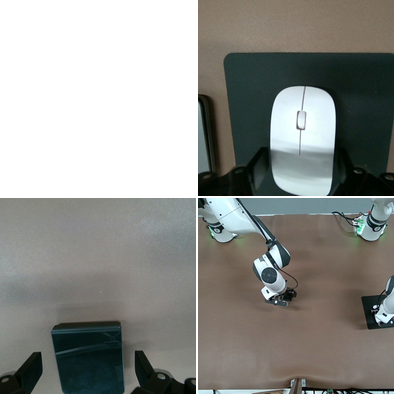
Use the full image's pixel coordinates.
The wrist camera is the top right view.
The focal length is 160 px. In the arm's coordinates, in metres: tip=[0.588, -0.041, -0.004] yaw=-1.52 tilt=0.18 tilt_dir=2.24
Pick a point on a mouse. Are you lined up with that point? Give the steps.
Mouse: pixel (303, 136)
Spot straight below the gripper: (302, 159)
Gap right in the image ≈ 0.006 m
Gap up in the image ≈ 0.034 m
Image right, in the arm's axes = (cos(yaw), sin(yaw)) = (cos(-1.52), sin(-1.52)) = (0.051, -0.999)
Image up, in the arm's axes = (-sin(yaw), cos(yaw)) = (0.999, 0.051)
Move = gap right × image right + gap up × image up = 0.006 × (0.051, -0.999) + 0.034 × (0.999, 0.051) = (0.034, -0.004) m
Goal = tip + move = (0.588, -0.041) + (0.034, -0.004) = (0.622, -0.045) m
Distance to move = √(0.034² + (-0.004)²) = 0.034 m
Lined up (within 0.02 m)? 0.034 ≥ 0.02, so no
